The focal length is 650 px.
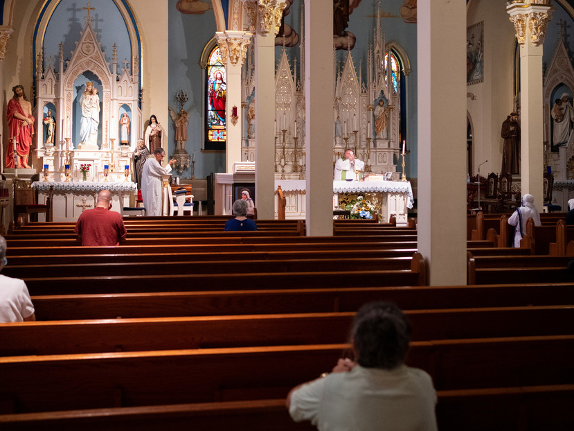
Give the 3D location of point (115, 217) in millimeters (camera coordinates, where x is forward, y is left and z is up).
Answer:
(6942, 1819, -18)

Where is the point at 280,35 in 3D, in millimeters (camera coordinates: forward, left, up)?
(19955, 210, 5482)

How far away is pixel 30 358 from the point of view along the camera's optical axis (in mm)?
2605

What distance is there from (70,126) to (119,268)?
1284 cm

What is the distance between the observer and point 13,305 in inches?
131

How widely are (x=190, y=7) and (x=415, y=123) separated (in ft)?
25.9

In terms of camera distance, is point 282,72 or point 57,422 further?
point 282,72

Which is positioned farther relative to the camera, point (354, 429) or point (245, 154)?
point (245, 154)

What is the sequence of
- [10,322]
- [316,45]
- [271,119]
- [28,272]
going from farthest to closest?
[271,119], [316,45], [28,272], [10,322]

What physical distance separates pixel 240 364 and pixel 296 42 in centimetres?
1835

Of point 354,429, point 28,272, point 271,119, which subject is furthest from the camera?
point 271,119

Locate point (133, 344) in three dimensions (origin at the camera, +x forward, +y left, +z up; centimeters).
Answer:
(310, 73, -61)

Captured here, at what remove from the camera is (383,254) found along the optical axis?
580 cm

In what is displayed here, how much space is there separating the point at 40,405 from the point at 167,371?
0.51 metres

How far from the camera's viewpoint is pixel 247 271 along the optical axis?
5.06 meters

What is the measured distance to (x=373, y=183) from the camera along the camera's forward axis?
15650 mm

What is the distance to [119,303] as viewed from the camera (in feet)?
12.0

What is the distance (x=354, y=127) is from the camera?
19346 millimetres

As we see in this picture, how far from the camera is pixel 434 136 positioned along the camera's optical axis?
15.6ft

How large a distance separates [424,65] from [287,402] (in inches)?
133

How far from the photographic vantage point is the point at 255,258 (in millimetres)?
5733

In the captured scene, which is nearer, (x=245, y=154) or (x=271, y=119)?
(x=271, y=119)

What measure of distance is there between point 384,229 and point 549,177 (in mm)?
11492
